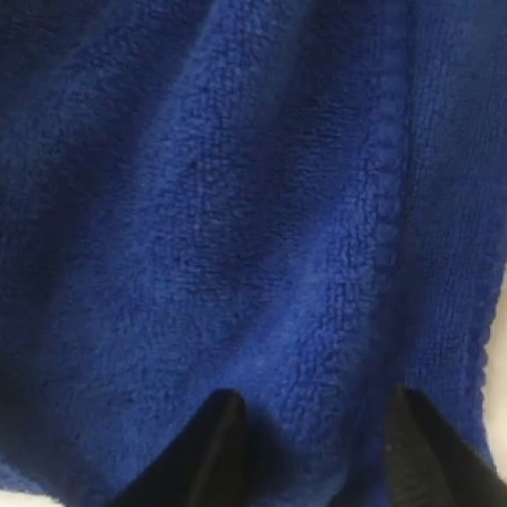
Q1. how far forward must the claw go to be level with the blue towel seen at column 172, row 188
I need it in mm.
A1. That'd be 22 mm.

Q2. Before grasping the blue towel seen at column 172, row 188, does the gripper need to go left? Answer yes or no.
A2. yes

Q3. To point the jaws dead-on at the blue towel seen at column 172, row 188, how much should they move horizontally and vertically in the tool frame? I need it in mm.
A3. Go 28 mm to the left and 41 mm up.

